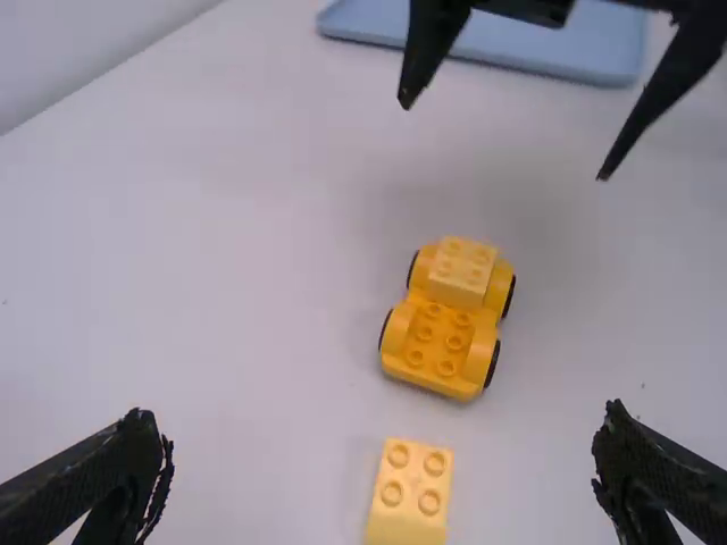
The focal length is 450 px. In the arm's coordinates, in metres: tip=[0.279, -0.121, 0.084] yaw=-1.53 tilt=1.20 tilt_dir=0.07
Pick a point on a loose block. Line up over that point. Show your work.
Loose block: at (410, 494)
Spot straight below the gripper: below the image
Error right in the image ≈ 0.006 m
Error up in the image ≈ 0.019 m
Image right, in the arm's axes = (cos(yaw), sin(yaw)) = (cos(-1.53), sin(-1.53)) = (0.041, -0.999)
Image up, in the arm's axes = (-sin(yaw), cos(yaw)) = (0.999, 0.041)
Move = error right * image right + error up * image up = 0.006 * (0.041, -0.999) + 0.019 * (0.999, 0.041) = (0.019, -0.005) m
Goal = tip + move = (0.279, -0.121) + (0.019, -0.005) = (0.298, -0.126) m
Distance to move = sqrt(0.019^2 + (-0.005)^2) = 0.01965 m
Lined up already (within 0.02 m)? 0.01965 < 0.02, so yes
